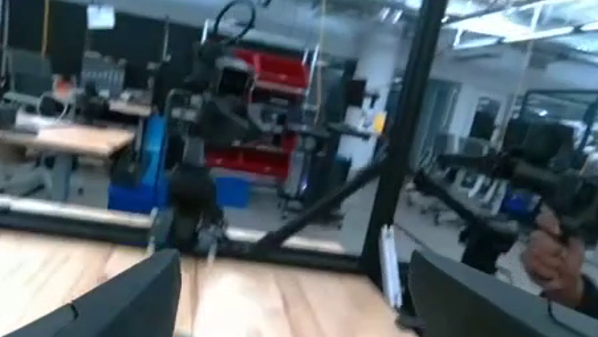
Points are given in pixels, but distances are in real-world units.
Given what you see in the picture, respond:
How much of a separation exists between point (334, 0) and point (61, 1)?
2.648 m

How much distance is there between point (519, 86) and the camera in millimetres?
4988

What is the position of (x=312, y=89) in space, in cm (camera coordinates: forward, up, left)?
(405.8, 72.3, -10.9)

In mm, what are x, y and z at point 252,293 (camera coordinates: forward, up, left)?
(661, -197, 74)

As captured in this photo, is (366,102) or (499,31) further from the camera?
(499,31)

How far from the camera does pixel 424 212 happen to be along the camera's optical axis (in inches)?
189.14

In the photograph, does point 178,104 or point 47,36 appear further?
point 47,36

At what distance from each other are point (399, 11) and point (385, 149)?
435.5 centimetres

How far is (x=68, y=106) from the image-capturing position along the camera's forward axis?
2686mm

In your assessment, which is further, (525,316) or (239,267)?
(239,267)

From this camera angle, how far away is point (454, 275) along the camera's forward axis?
90mm

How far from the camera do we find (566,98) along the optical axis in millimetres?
4885

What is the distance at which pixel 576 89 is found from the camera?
16.037ft

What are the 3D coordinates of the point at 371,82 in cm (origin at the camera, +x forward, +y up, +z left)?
(445.6, 84.9, -71.5)

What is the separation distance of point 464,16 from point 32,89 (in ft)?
13.833

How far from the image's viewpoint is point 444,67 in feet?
16.545

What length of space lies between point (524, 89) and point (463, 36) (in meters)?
0.883

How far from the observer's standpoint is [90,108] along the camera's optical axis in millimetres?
2759

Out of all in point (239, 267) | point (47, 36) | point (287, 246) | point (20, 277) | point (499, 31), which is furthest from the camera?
point (499, 31)

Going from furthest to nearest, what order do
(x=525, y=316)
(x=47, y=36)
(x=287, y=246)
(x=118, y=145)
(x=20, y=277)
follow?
1. (x=47, y=36)
2. (x=118, y=145)
3. (x=287, y=246)
4. (x=20, y=277)
5. (x=525, y=316)

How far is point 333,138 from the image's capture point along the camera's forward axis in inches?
154.49

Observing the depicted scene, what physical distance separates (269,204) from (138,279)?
3.681 metres

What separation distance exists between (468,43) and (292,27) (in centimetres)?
196.8
